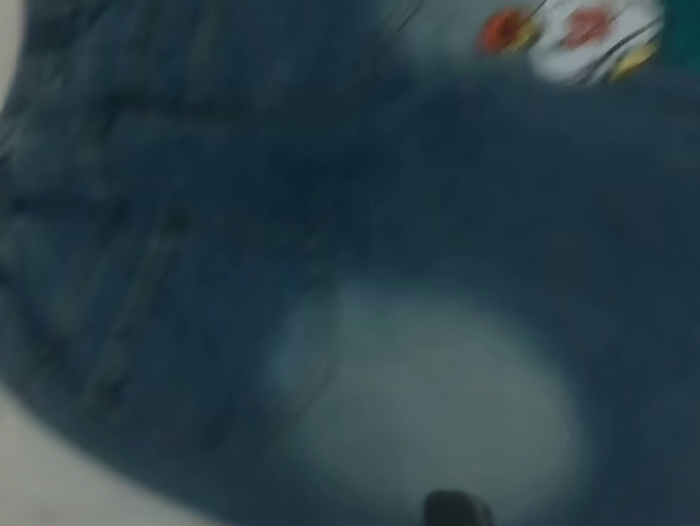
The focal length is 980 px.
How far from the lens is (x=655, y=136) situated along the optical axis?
0.442m

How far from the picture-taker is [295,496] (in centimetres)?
42.0

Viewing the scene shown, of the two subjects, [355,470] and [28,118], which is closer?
[355,470]

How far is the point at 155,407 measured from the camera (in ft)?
1.543

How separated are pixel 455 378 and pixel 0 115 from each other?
37.1 cm

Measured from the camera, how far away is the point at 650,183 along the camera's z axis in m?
0.433

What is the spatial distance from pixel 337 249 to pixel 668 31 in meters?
0.181

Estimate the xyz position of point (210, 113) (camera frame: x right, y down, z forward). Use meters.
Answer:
(-0.076, -0.081, 0.534)

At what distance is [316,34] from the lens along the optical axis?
1.734ft

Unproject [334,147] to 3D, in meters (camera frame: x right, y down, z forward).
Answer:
(-0.008, -0.057, 0.489)

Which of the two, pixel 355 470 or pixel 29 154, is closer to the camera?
pixel 355 470

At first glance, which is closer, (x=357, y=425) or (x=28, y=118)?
(x=357, y=425)

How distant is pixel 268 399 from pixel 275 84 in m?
0.176

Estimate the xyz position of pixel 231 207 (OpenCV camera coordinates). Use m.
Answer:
(-0.060, -0.028, 0.498)

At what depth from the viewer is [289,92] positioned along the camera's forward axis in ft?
1.699

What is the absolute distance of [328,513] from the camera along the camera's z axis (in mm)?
411

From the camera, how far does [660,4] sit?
468 mm

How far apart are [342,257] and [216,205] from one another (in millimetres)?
80

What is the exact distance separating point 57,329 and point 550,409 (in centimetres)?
26.1

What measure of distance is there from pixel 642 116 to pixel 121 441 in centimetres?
28.5

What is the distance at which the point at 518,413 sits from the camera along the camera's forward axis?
1.344 feet
